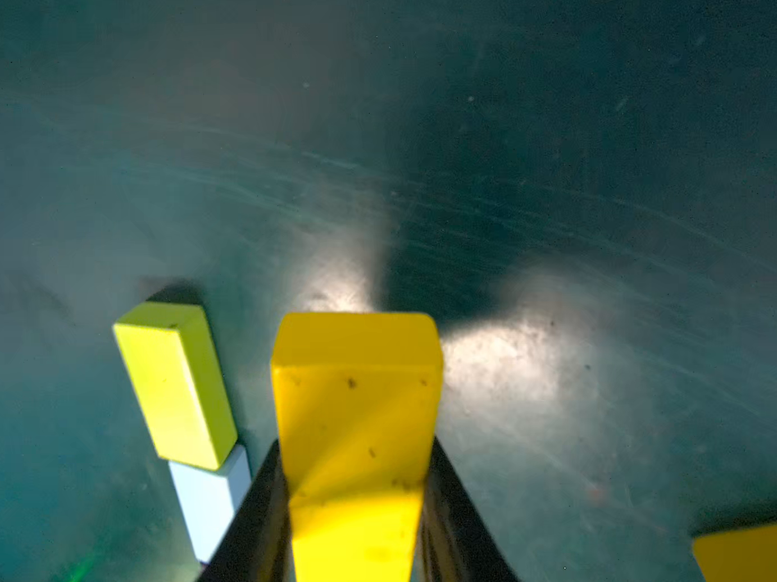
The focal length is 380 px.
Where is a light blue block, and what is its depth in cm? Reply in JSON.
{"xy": [209, 490], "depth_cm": 14.8}
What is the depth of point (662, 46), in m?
0.071
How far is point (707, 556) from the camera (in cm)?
10.2
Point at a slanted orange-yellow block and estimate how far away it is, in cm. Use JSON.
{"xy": [355, 366], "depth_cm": 6.6}
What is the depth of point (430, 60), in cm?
8.4
